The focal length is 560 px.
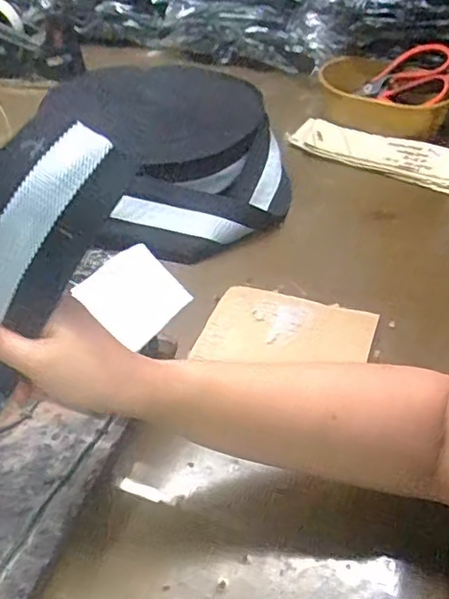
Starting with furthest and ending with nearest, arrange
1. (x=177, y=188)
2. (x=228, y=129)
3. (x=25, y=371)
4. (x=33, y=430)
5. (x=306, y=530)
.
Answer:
1. (x=228, y=129)
2. (x=177, y=188)
3. (x=33, y=430)
4. (x=306, y=530)
5. (x=25, y=371)

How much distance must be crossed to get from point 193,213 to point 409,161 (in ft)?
1.10

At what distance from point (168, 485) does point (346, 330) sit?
0.24 m

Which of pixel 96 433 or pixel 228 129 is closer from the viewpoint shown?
pixel 96 433

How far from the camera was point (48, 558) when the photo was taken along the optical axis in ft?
1.21

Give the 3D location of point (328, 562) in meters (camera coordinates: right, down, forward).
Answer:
(0.075, 0.190, 0.384)

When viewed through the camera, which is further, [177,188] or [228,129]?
[228,129]

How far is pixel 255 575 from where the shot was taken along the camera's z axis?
37.9 cm

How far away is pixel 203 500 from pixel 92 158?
0.841ft

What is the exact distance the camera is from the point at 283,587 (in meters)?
0.37

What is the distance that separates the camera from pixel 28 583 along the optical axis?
0.35 m

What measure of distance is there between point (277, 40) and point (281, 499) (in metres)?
0.84

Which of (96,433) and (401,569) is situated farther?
(96,433)

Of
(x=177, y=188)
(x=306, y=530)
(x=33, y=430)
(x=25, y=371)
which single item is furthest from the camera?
(x=177, y=188)

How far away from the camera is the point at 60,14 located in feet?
3.71

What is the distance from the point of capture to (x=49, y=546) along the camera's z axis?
37.4 centimetres

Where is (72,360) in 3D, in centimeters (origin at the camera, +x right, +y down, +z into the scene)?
(-9.2, 3.8, 34.0)

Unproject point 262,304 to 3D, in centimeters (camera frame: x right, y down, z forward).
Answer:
(4.0, 0.8, 58.4)

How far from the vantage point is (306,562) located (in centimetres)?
38.6

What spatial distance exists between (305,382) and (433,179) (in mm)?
503

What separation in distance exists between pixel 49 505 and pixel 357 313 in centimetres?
34.4

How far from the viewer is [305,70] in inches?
40.62

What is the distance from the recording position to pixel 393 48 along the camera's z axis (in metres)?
0.90
